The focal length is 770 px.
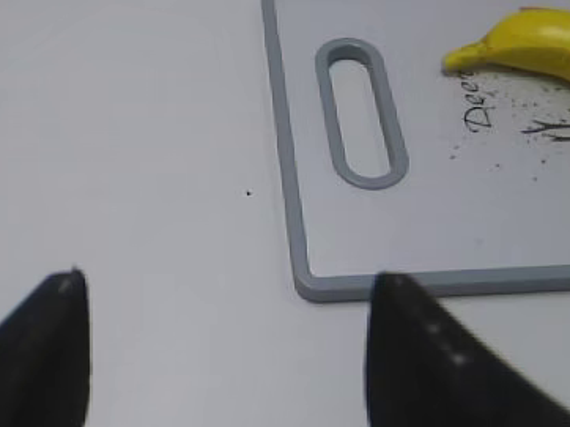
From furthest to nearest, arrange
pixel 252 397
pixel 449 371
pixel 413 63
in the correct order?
pixel 413 63 > pixel 252 397 > pixel 449 371

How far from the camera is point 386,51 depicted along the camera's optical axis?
46.9cm

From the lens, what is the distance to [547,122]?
436mm

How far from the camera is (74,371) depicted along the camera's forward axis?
0.109 meters

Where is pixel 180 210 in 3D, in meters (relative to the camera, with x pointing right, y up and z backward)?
(-0.056, 0.001, -0.410)

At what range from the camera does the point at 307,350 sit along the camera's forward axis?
368 mm

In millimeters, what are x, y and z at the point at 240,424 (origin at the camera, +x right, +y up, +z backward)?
(-20, -91, -349)

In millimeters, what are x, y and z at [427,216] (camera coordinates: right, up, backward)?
(72, -1, -403)

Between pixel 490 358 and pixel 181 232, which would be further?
pixel 181 232

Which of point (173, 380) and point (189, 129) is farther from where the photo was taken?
point (189, 129)

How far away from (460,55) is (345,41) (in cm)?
6.9

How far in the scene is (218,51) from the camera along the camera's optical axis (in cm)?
47.7

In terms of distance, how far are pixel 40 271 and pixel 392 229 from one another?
17.9 cm

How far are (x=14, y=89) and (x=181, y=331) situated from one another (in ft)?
0.646

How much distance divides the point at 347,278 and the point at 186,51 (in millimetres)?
187

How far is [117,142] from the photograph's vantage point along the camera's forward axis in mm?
436

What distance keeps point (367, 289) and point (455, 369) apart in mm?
287

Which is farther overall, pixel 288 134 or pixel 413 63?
pixel 413 63

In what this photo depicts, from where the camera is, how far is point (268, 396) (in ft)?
1.168

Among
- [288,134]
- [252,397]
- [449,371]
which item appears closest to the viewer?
[449,371]

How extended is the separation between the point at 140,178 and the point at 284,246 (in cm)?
8.9

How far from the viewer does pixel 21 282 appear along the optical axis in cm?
38.5

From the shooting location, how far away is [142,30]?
1.599 ft
